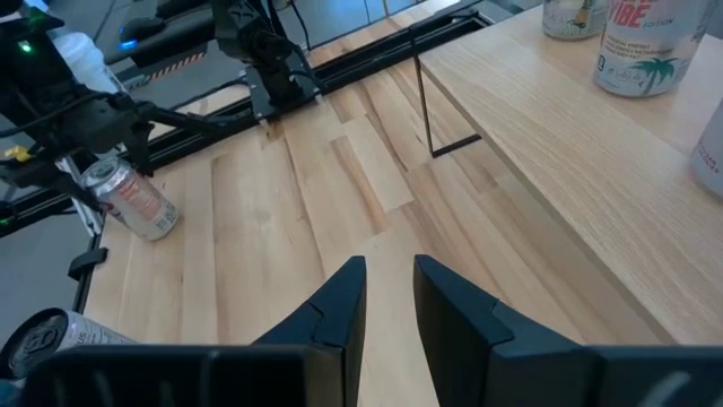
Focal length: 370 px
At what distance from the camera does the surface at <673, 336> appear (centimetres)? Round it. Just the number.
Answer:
18
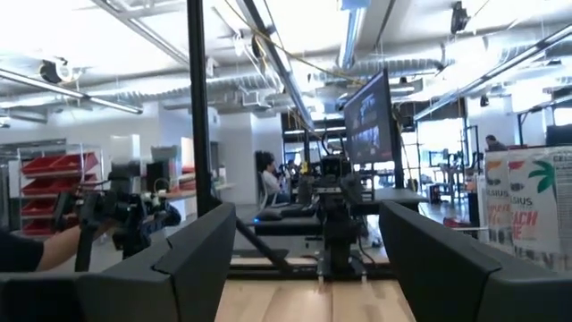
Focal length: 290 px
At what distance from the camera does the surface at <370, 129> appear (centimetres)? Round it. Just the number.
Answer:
137
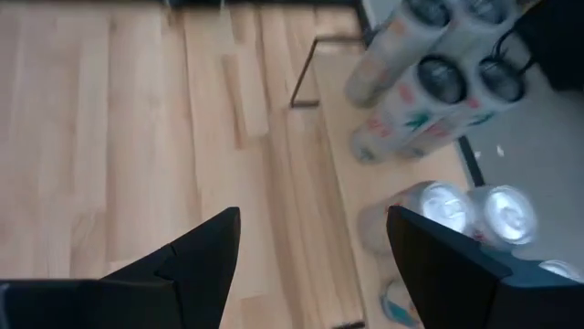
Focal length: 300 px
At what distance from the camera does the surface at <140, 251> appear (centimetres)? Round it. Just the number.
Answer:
44
